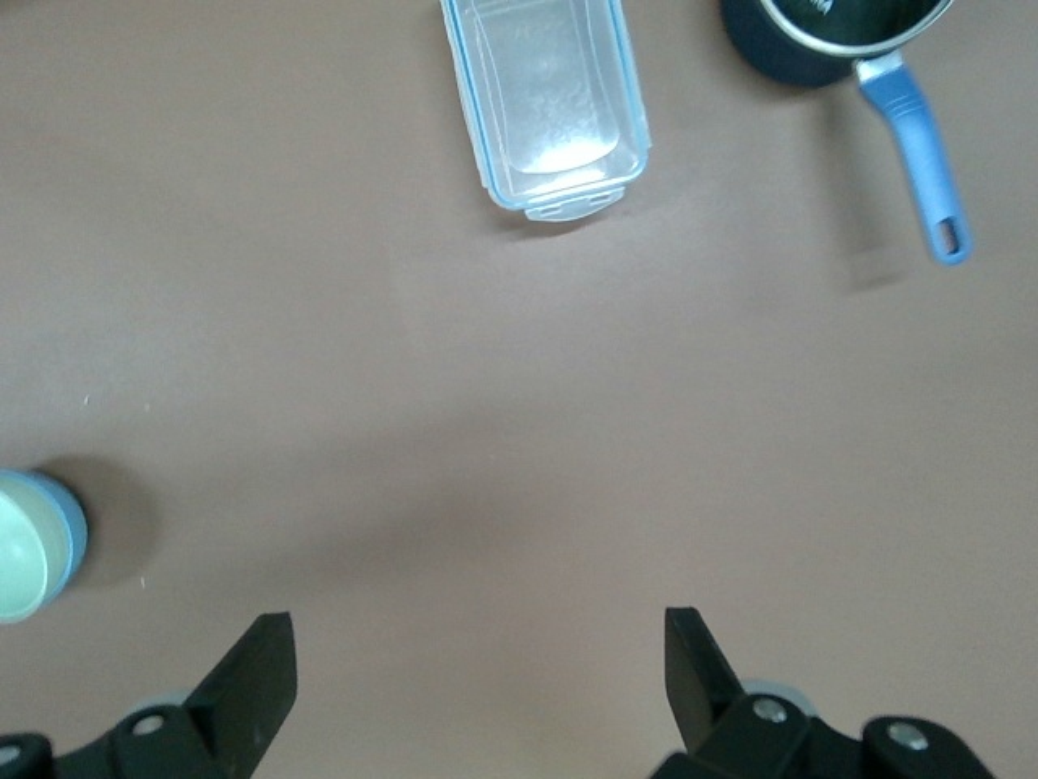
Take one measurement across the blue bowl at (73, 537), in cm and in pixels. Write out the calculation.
Actual span ≈ 11.9 cm
Edges: (43, 474), (43, 606)
Span in the image = 606 − 474 = 132 px
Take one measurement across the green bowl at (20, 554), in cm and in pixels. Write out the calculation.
Actual span ≈ 11.6 cm
Edges: (44, 476), (44, 604)
Span in the image = 604 − 476 = 128 px
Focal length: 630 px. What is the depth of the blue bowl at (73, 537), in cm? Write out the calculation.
Depth = focal length × actual span / span in the image = 630 × 11.9 / 132 = 56.8 cm
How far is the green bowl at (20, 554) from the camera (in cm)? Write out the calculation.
Depth = focal length × actual span / span in the image = 630 × 11.6 / 128 = 57.1 cm
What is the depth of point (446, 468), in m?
0.609
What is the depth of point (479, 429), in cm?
60.3
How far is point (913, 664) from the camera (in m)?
0.625
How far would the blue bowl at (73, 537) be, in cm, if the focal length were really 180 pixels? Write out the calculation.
Depth = focal length × actual span / span in the image = 180 × 11.9 / 132 = 16.2 cm
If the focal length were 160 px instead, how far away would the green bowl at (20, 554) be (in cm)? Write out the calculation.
Depth = focal length × actual span / span in the image = 160 × 11.6 / 128 = 14.5 cm
